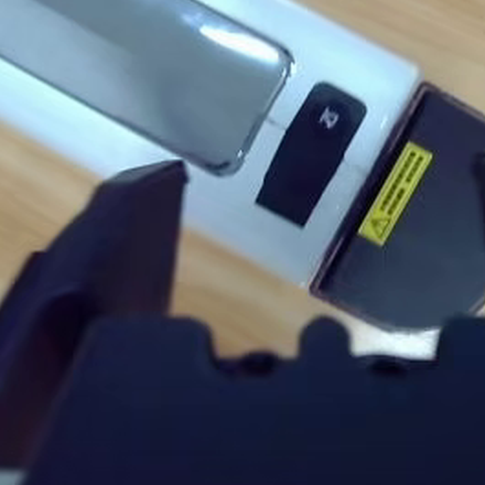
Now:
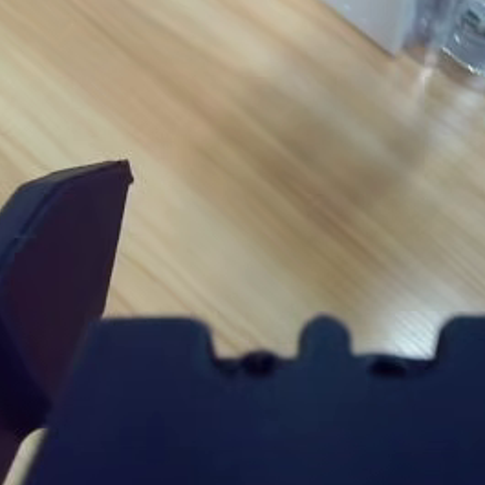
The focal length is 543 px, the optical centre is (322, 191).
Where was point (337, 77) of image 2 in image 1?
[276, 279]
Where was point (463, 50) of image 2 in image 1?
hidden
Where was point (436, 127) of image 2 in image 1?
hidden
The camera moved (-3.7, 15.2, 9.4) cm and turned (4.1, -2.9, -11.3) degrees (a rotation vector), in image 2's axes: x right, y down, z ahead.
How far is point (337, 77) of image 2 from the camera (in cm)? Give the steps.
In image 1: (276, 279)
Lens distortion: small
Corrected for the turn = (276, 279) rotated by (-4.1, 2.9, 11.3) degrees = (283, 311)
Disparity in y = 311 − 77 = 234 px
Pixels from centre = 311 − 191 = 120 px
Depth = (focal length × move down − pixels from centre × move ahead) ÷ disparity = (543 × 15.2 − 120 × 9.4) ÷ 234 = (8253.6 − 1128) ÷ 234 = 7125.6 ÷ 234 = 30.5 cm
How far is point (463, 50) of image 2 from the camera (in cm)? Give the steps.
In image 1: hidden, so can't triangulate
Estimated depth ≈ 25.8 cm
